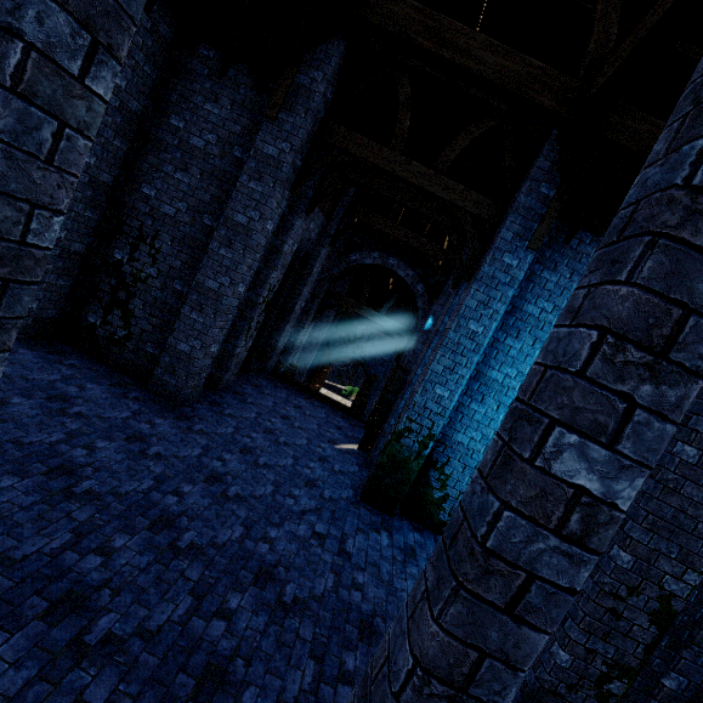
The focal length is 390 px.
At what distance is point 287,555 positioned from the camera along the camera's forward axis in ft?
18.4

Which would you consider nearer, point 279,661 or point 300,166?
point 279,661

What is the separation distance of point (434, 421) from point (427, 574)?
20.6 ft

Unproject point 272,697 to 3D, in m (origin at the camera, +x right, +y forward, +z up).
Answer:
(-0.74, 3.63, -3.28)

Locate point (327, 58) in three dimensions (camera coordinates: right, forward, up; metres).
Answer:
(-0.46, 7.83, 5.77)

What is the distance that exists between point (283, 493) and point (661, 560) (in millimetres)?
5719

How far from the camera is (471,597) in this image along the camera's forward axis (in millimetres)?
1608

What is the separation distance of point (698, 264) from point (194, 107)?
9653mm

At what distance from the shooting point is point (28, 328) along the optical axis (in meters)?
8.24

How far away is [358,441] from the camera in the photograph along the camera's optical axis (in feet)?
39.9

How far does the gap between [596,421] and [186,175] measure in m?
9.28

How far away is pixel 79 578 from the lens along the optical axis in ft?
12.9

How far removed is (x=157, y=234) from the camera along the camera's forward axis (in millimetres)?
8683

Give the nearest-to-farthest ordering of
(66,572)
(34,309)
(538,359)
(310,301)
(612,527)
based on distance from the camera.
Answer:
1. (612,527)
2. (538,359)
3. (66,572)
4. (34,309)
5. (310,301)

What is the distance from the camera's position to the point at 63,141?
1952 millimetres

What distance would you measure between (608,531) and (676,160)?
1.52 m

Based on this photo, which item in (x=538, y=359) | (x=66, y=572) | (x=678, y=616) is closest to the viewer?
(x=538, y=359)

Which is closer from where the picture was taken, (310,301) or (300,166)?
(300,166)

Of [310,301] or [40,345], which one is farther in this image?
[310,301]

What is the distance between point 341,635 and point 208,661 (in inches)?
66.0

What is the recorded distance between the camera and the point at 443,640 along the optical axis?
164 centimetres

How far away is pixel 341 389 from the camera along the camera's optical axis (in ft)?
115

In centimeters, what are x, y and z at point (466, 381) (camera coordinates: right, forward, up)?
(248, 822, -65)
